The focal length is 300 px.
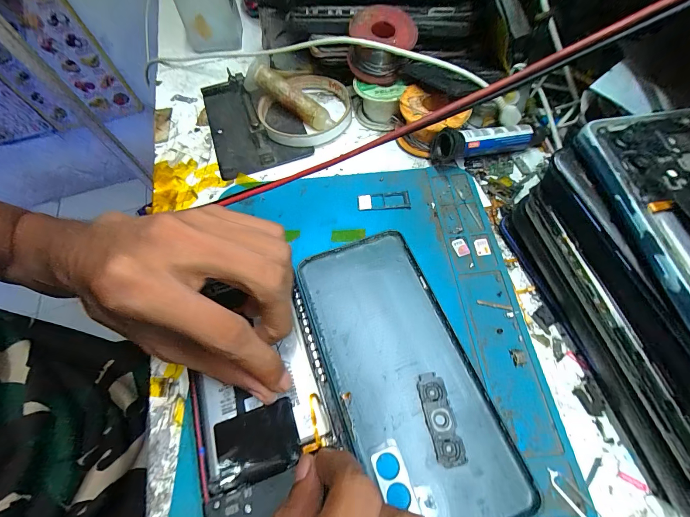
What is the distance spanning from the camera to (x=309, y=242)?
0.211 m

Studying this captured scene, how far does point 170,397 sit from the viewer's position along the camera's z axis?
0.168 m

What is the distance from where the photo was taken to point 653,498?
13.9 centimetres

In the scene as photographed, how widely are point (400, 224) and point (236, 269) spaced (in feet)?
0.425

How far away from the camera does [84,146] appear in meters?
1.334

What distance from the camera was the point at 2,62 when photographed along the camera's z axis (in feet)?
3.441

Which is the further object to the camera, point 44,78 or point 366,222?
point 44,78

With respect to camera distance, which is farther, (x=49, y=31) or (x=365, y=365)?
(x=49, y=31)

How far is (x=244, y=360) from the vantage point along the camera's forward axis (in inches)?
4.81

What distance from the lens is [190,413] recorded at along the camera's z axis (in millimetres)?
159

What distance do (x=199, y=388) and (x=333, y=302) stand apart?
0.289 ft

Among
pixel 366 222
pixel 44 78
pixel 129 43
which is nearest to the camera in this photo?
pixel 366 222

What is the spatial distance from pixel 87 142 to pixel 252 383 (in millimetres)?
1729

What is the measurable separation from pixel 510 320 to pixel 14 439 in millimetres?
336

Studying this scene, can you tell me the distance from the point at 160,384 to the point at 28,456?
131 mm

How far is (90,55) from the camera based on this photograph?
110.1cm

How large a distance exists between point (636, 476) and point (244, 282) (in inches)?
8.13

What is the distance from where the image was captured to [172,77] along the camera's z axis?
32.0cm

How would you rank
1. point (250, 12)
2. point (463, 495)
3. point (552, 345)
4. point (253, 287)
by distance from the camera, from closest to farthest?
point (253, 287) < point (463, 495) < point (552, 345) < point (250, 12)

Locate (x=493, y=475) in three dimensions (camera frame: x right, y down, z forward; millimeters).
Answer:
(72, 105, 143)

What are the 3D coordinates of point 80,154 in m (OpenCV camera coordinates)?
(-1.214, -0.477, 1.354)

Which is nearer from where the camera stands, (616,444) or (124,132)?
(616,444)

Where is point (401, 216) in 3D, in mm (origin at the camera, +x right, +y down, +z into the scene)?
(41, -31, 216)
